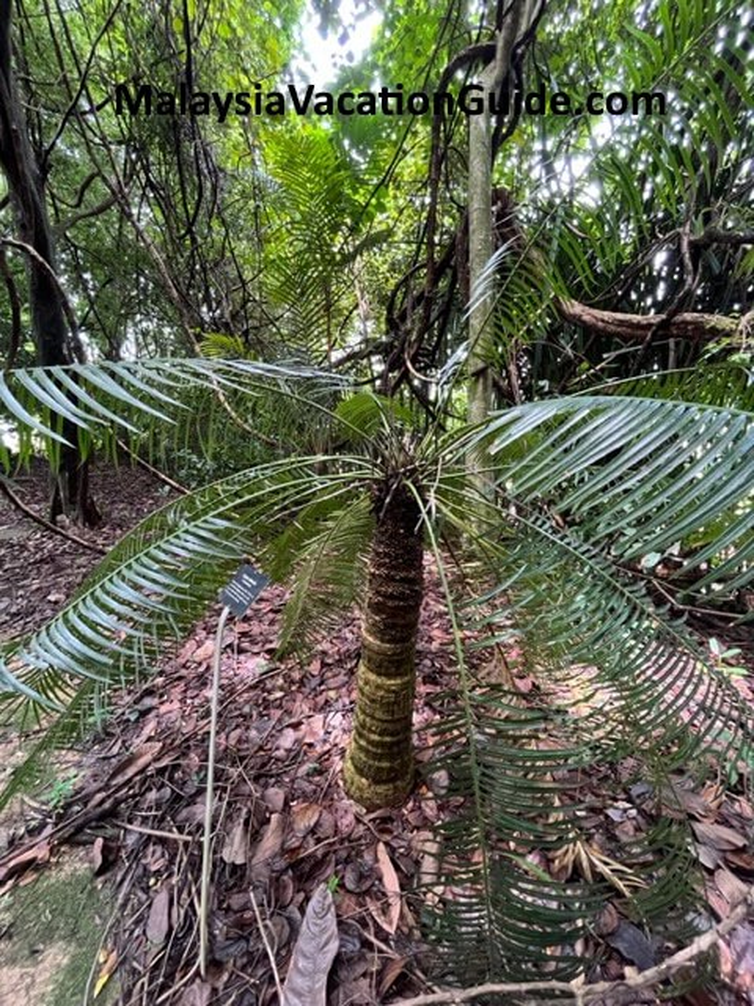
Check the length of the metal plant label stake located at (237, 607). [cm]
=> 74.8 centimeters
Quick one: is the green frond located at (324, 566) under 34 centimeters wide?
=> yep
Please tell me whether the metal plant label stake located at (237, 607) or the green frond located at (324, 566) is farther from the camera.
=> the green frond
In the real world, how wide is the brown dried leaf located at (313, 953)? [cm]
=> 6.7 centimeters
